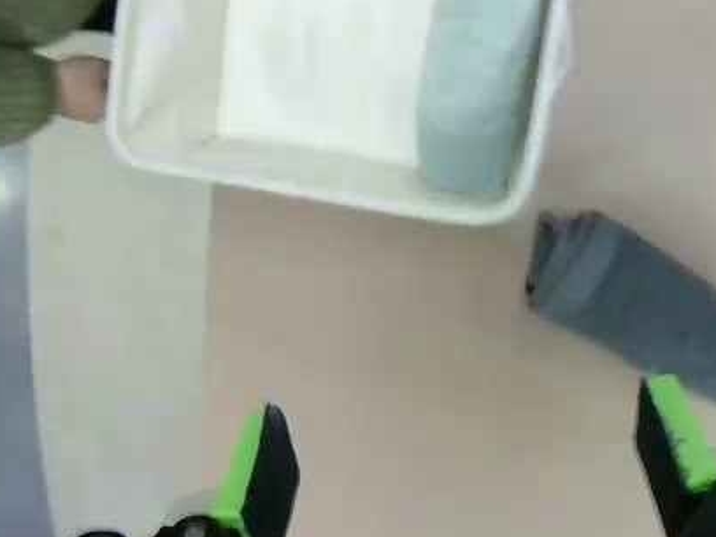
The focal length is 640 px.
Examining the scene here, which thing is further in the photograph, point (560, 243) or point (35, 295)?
point (35, 295)

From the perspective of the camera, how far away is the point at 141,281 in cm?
162.0

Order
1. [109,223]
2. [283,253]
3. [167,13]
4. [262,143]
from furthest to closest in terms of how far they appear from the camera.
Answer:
[109,223], [283,253], [262,143], [167,13]

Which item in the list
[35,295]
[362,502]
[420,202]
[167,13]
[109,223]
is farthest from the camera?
[35,295]

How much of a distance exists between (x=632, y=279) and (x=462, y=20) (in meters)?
0.214

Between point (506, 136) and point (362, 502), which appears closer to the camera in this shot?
point (506, 136)

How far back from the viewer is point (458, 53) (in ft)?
1.168

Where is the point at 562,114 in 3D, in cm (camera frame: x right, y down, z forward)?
(15.7, -11.7, 46.1)

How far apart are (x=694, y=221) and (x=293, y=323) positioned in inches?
13.78

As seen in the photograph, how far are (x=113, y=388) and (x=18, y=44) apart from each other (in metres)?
1.378

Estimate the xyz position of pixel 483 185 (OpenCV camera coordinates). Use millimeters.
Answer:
(79, -52, 393)

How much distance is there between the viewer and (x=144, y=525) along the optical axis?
1.854 metres

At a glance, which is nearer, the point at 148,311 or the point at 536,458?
the point at 536,458

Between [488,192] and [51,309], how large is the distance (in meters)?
1.682

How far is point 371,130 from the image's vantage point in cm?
49.8

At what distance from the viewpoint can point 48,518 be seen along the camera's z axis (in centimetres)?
201.0

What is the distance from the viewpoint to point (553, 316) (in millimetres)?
440

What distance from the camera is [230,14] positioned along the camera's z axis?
49.8 centimetres

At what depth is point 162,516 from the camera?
1820 mm

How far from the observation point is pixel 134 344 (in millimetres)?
1676

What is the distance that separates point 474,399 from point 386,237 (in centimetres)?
15.9

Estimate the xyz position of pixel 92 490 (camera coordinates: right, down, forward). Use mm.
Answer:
(-874, 734, 1886)

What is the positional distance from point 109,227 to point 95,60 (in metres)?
1.102
